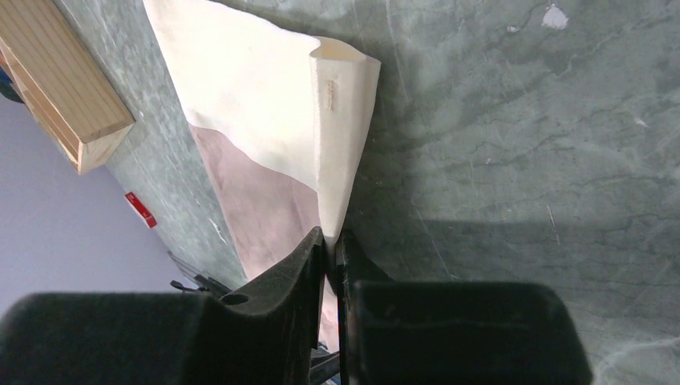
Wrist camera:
Compared with the fingertips, the cloth at <275, 86> sits off to the side by 2.3cm left.
Along where the gripper points, the separation between its tips and the cloth at <275, 86> is 4.2cm.
